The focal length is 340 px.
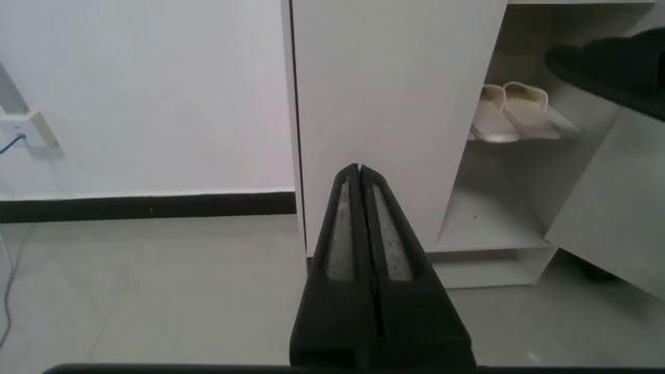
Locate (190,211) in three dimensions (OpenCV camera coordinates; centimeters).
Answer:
(-37.9, 5.2, 92.1)

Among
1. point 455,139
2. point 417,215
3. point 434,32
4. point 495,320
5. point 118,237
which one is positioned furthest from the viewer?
point 118,237

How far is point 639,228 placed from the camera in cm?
56.0

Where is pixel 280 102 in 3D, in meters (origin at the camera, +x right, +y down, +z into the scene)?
(-0.112, -0.196, 0.750)

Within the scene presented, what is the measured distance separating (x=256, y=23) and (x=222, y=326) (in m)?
0.614

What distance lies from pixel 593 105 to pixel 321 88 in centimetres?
47.3

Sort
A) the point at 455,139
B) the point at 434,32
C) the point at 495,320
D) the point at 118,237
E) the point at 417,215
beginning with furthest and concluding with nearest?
the point at 118,237
the point at 495,320
the point at 417,215
the point at 455,139
the point at 434,32

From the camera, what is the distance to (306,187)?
53.3cm

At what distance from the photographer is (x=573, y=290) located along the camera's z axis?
0.785 metres

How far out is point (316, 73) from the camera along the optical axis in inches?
16.46

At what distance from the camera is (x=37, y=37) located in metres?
0.641

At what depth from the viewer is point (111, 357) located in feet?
2.148

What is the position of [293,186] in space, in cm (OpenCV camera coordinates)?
(-9.9, -1.4, 90.1)

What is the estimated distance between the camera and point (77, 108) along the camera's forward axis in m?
0.733

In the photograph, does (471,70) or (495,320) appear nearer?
(471,70)

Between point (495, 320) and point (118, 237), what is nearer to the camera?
point (495, 320)

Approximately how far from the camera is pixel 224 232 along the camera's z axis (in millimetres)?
900

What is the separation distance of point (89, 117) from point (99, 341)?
0.476 metres

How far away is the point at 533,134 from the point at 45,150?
1027mm

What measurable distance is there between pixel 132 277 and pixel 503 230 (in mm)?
844

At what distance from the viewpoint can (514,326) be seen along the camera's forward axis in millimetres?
722

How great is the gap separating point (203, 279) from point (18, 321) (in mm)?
386
